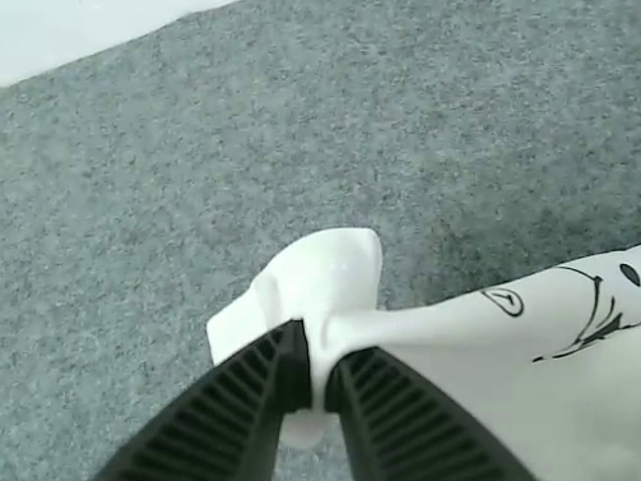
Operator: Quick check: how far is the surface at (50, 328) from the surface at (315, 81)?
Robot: 249 mm
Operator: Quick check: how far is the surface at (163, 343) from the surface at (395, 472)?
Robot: 299 mm
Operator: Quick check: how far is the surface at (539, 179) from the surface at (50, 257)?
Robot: 335 mm
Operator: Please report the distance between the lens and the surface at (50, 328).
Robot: 391 mm
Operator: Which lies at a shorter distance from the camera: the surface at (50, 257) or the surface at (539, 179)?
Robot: The surface at (539, 179)
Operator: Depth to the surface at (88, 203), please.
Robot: 429 mm
